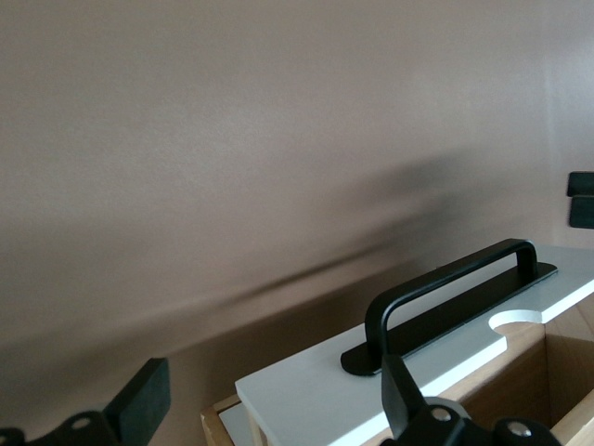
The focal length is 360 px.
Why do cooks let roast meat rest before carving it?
Resting helps the meat hold on to more of its juices when it is cut.
Which is more close to camera, point (12,335) or point (284,174)? Answer in JSON.
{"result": "point (12,335)"}
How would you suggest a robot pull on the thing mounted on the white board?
Hook or grip the raised middle of the bar and pull steadily, without twisting it.
Give me the depth of point (533,368). Use mm. Answer in JSON.
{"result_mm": 336}
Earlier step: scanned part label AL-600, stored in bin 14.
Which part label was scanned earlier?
AL-600
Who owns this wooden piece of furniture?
The photo can't tell me that.
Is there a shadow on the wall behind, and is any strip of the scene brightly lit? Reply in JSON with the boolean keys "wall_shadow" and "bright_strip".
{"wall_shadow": true, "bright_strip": true}
How far into the scene is the handle at pixel (456,288), counting from the camera? Use mm. Answer in JSON.
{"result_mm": 266}
